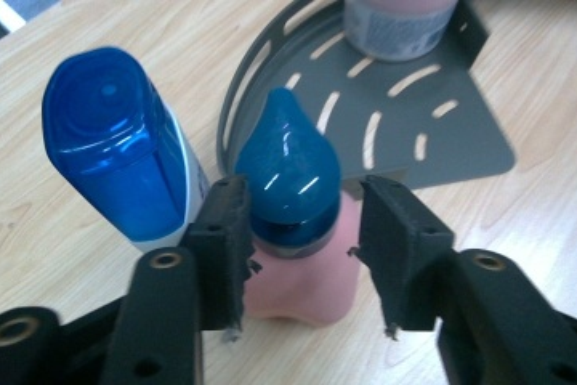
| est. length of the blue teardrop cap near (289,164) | 49 mm |
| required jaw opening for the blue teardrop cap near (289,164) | 27 mm |
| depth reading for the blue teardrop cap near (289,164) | 99 mm |
